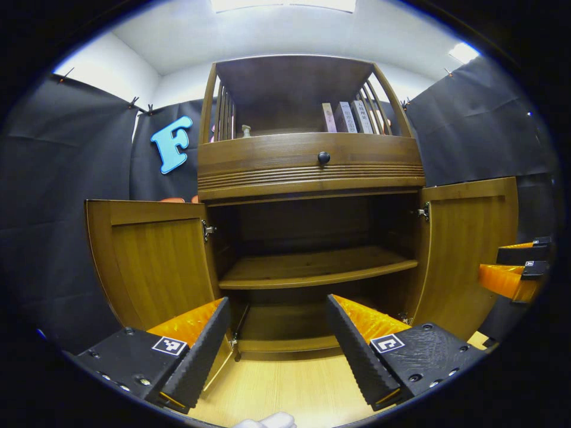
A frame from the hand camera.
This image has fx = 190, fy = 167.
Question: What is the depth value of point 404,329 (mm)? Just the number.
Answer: 76

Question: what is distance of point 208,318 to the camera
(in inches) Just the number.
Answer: 4.1

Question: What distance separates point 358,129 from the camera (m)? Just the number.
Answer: 0.608

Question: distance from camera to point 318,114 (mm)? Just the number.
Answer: 745

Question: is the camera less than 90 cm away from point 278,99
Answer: Yes.

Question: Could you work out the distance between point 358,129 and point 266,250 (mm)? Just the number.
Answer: 638

